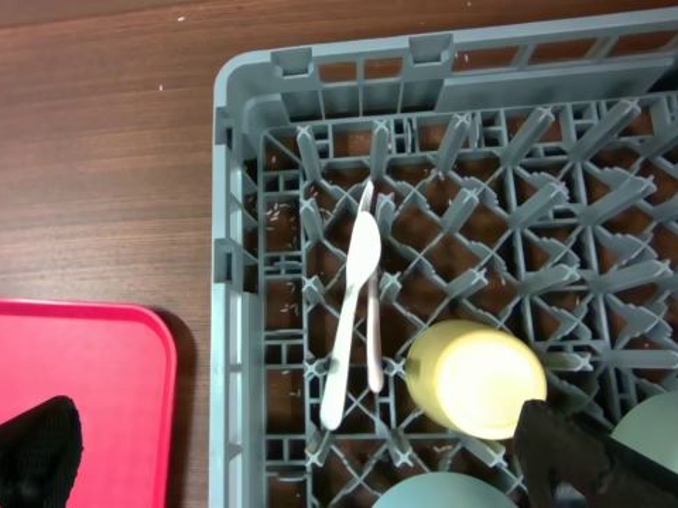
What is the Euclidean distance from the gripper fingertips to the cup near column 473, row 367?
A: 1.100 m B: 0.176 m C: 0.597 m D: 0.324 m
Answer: B
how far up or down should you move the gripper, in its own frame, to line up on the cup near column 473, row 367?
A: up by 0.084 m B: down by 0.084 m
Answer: B
